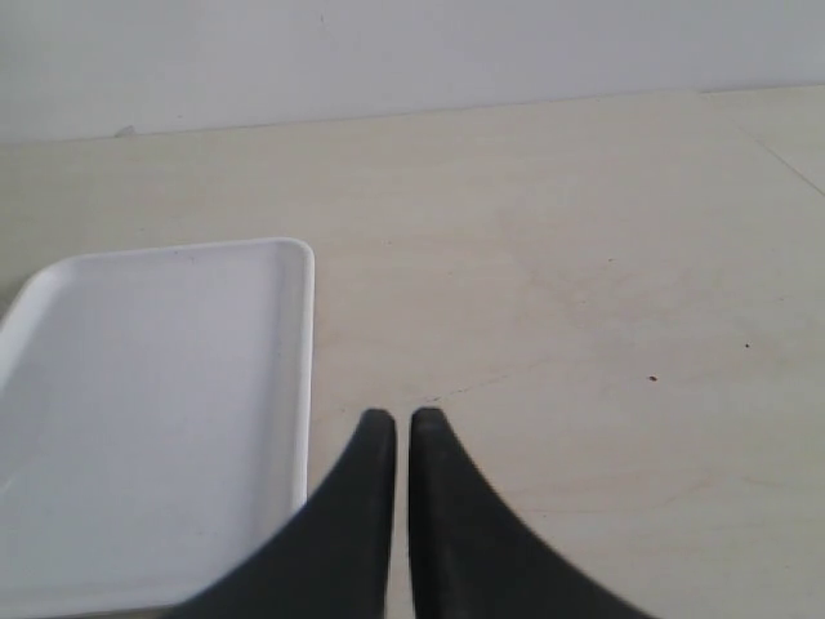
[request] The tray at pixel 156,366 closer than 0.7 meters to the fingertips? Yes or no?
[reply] Yes
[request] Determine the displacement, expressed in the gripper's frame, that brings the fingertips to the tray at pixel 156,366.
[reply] Left by 0.144 meters; down by 0.104 meters; forward by 0.231 meters
